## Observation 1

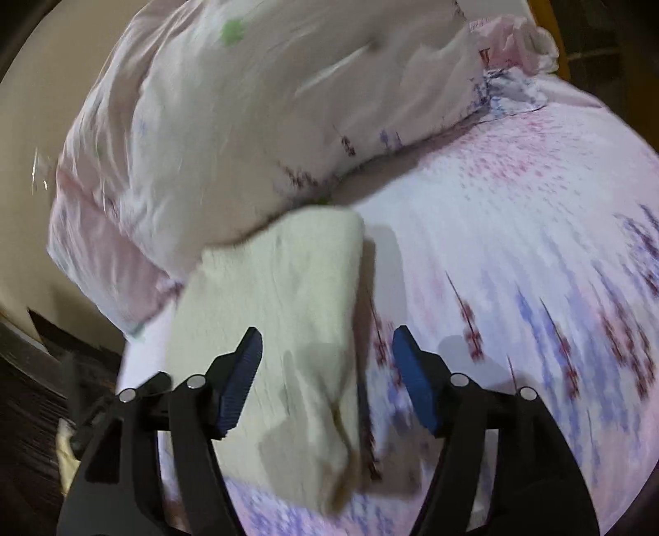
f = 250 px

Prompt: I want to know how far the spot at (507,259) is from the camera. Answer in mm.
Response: 133

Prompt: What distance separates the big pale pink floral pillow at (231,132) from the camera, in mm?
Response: 175

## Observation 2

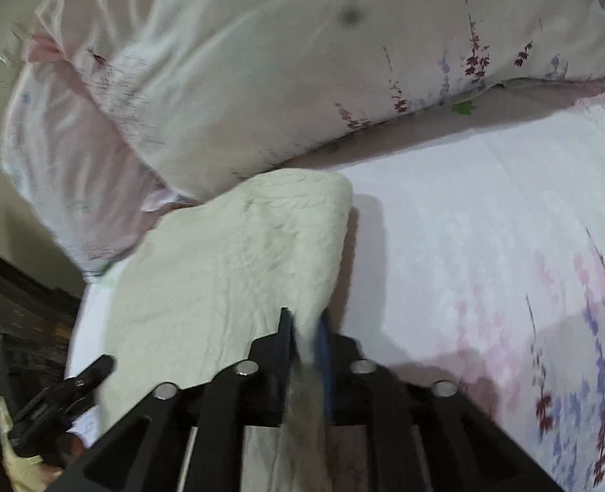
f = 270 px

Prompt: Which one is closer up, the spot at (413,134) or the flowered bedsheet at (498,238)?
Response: flowered bedsheet at (498,238)

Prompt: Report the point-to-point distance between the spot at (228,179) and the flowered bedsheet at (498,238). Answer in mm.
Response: 224

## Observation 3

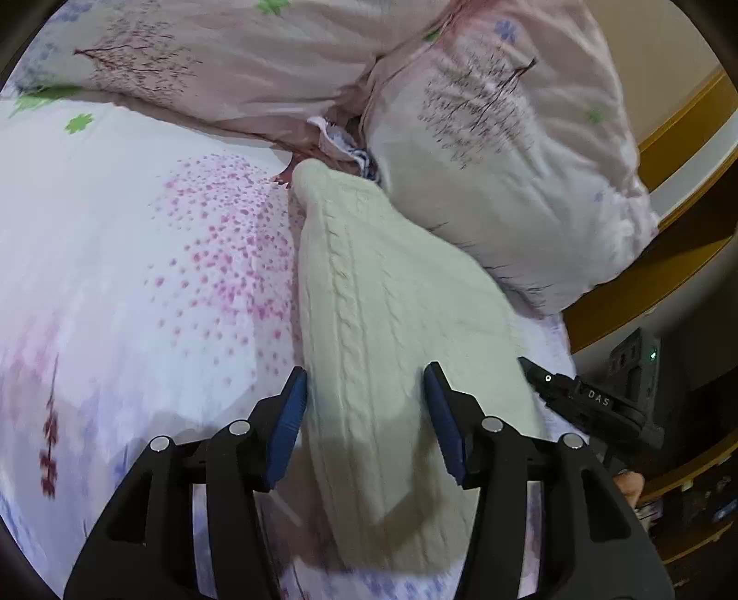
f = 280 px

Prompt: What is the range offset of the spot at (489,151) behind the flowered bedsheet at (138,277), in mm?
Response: 111

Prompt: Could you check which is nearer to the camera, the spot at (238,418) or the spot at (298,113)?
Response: spot at (238,418)

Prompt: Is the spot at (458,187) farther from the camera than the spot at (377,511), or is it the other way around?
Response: spot at (458,187)

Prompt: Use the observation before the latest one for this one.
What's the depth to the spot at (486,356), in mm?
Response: 90

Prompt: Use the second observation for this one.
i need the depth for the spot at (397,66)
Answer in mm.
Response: 128

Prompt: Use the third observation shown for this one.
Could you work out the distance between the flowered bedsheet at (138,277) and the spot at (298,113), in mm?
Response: 182

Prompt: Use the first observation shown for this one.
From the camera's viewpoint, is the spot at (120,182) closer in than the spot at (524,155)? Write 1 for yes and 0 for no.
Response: 0

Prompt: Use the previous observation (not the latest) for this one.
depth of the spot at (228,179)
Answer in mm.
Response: 241

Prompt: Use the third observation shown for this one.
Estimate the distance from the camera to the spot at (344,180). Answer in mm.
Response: 203

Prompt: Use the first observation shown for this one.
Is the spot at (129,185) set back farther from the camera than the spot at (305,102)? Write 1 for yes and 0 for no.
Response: 1

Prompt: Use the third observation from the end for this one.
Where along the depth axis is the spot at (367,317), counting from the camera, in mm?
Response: 176

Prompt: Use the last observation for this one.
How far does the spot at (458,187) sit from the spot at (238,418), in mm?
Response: 253

